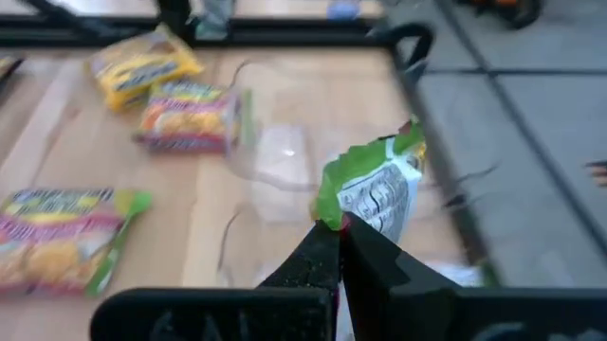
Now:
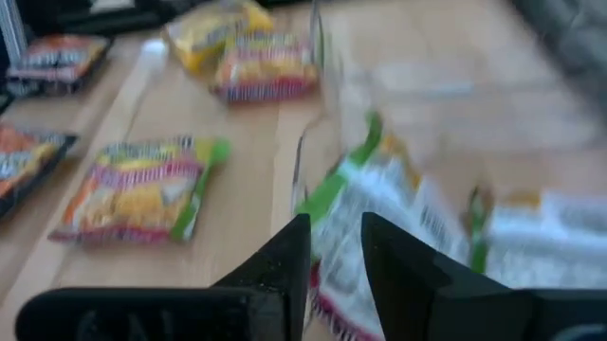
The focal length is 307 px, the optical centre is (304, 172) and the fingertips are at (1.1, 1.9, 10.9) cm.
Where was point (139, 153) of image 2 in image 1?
[55, 204]
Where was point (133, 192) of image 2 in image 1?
[47, 249]
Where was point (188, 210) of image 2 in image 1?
[105, 265]
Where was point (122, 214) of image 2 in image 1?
[35, 271]
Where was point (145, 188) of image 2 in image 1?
[61, 244]
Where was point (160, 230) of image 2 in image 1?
[74, 286]
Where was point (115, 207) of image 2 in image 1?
[26, 264]
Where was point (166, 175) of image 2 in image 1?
[83, 230]
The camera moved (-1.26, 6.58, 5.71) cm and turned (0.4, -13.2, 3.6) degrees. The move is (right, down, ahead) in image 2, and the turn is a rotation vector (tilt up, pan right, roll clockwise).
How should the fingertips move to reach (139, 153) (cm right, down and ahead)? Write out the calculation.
Same point in image 1: (55, 204)
Lens distortion: small
Corrected for the turn = (55, 204) rotated by (-0.4, 13.2, -3.6) degrees = (157, 213)
Parallax in y = 213 - 153 = 60 px
Pixels from centre = 213 - 172 = 41 px
Depth = (focal length * move down - pixels from centre * move ahead) / parallax = (307 * 6.58 - 41 * 5.71) / 60 = (2020.06 - 234.11) / 60 = 1785.95 / 60 = 29.8 cm
Right of the camera = (x - centre x) * depth / focal length = (139 - 304) * 29.8 / 307 = -16.0 cm
Down from the camera = (y - centre y) * depth / focal length = (153 - 172) * 29.8 / 307 = -1.8 cm
From the fingertips = (right, down, depth) - fingertips = (-16.0, -1.8, 29.8) - (1.1, 1.9, 10.9) = (-17.1, -3.7, 18.9) cm
Would the fingertips close on that exact spot? no
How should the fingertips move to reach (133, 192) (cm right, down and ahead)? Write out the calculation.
Same point in image 1: (47, 249)
Lens distortion: small
Corrected for the turn = (47, 249) rotated by (-0.4, 13.2, -3.6) degrees = (153, 252)
Parallax in y = 252 - 192 = 60 px
Pixels from centre = 252 - 172 = 80 px
Depth = (focal length * move down - pixels from centre * move ahead) / parallax = (307 * 6.58 - 80 * 5.71) / 60 = (2020.06 - 456.8) / 60 = 1563.26 / 60 = 26.1 cm
Right of the camera = (x - centre x) * depth / focal length = (133 - 304) * 26.1 / 307 = -14.5 cm
Down from the camera = (y - centre y) * depth / focal length = (192 - 172) * 26.1 / 307 = 1.7 cm
From the fingertips = (right, down, depth) - fingertips = (-14.5, 1.7, 26.1) - (1.1, 1.9, 10.9) = (-15.6, -0.2, 15.2) cm
Would the fingertips close on that exact spot? no
